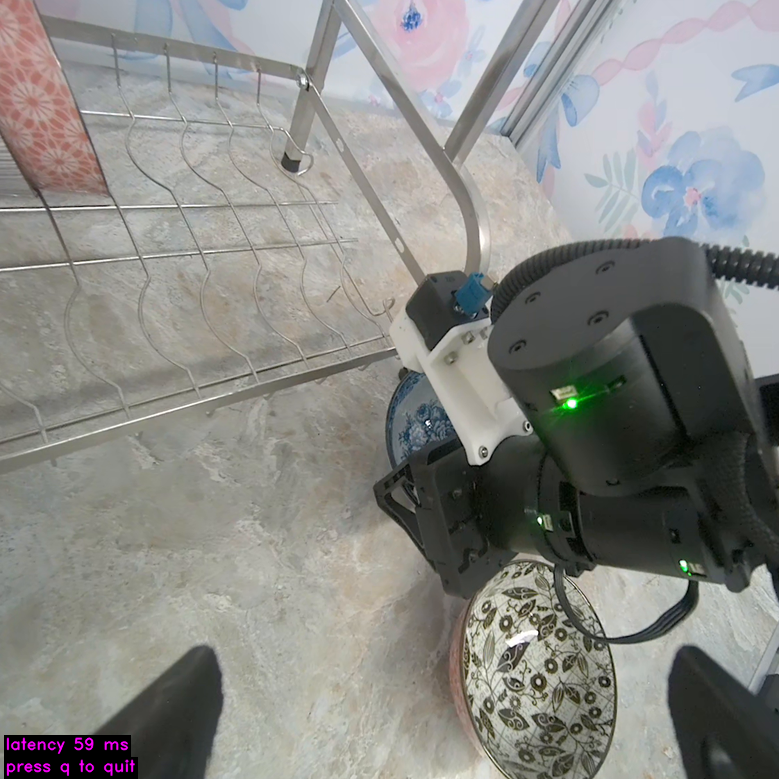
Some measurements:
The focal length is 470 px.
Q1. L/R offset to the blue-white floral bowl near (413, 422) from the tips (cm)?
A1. left 2.4 cm

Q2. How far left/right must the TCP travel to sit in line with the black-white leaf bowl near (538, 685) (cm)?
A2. right 6.3 cm

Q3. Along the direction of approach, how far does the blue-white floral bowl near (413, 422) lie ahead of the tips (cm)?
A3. 24.1 cm

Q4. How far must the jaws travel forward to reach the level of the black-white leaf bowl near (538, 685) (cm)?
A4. 14.4 cm

